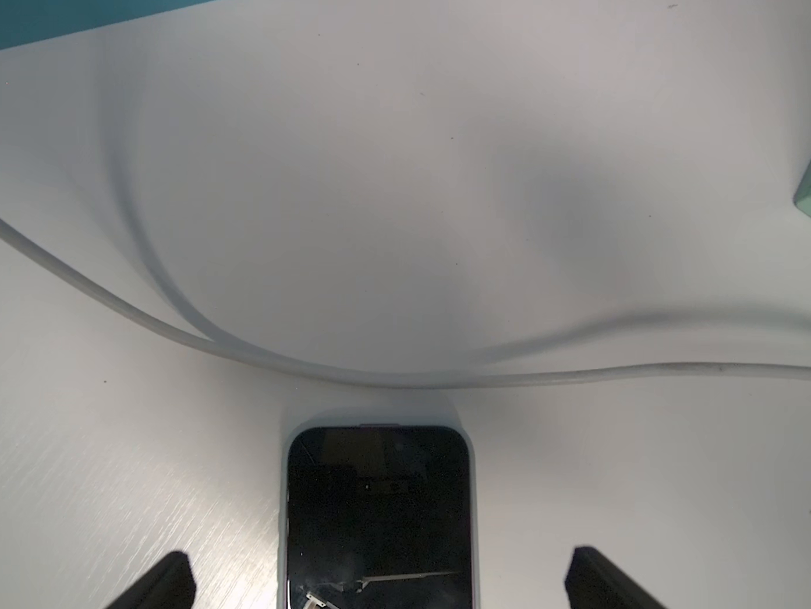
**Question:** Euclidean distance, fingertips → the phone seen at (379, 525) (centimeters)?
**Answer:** The fingertips are 5.6 cm from the phone seen at (379, 525).

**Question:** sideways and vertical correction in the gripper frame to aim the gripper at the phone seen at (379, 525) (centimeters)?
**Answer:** The alignment correction needed for the phone seen at (379, 525) in the tool frame is 0.1 cm to the left and 4.0 cm down.

